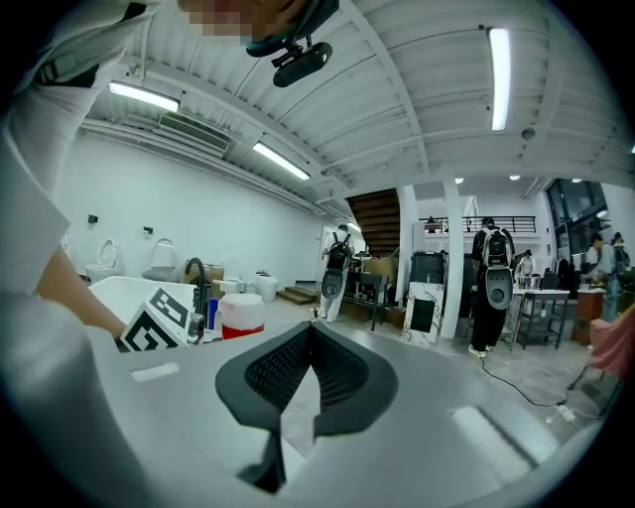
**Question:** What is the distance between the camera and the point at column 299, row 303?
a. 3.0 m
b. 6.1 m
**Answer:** a

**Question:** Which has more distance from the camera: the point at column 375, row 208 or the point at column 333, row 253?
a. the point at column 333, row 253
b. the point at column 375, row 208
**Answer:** b

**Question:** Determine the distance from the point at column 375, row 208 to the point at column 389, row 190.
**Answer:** 0.6 m

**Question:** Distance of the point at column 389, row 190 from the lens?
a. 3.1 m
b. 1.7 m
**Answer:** a

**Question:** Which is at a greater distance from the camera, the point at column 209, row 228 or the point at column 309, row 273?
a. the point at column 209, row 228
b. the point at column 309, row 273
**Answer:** b

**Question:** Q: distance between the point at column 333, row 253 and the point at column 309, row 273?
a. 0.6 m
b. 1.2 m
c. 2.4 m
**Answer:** c

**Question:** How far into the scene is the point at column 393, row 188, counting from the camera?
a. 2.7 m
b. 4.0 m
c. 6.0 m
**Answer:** a

